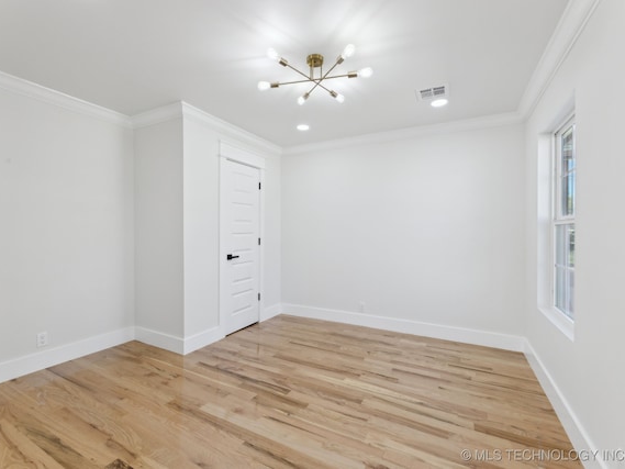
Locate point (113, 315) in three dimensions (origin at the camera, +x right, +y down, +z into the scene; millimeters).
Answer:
(-2324, 950, 3494)

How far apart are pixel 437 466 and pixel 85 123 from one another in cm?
429

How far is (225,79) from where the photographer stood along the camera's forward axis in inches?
106

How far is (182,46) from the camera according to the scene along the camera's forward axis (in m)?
2.22

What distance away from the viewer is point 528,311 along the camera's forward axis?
324 cm

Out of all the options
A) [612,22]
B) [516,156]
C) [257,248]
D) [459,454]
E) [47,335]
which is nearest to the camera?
[612,22]

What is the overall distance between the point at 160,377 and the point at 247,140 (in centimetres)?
302

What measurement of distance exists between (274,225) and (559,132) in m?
3.57

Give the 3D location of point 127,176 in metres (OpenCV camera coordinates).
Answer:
(-2.24, -0.71, 3.63)

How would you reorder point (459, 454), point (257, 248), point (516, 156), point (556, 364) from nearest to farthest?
point (459, 454) → point (556, 364) → point (516, 156) → point (257, 248)

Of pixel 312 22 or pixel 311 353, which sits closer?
pixel 312 22

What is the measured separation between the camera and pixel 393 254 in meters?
4.09

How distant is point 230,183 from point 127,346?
226cm

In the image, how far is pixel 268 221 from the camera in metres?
4.66

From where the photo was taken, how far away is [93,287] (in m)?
3.31

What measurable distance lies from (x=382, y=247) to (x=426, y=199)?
0.85m

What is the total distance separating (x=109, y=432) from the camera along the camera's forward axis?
1.99m

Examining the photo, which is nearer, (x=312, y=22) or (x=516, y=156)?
(x=312, y=22)

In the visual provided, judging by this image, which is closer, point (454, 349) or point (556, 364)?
point (556, 364)

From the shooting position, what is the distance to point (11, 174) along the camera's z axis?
8.78 ft

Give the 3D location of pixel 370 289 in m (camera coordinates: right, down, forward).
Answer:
(0.81, 0.77, 4.25)

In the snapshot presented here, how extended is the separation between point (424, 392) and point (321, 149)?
3.41 metres

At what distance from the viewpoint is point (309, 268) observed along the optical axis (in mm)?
4703
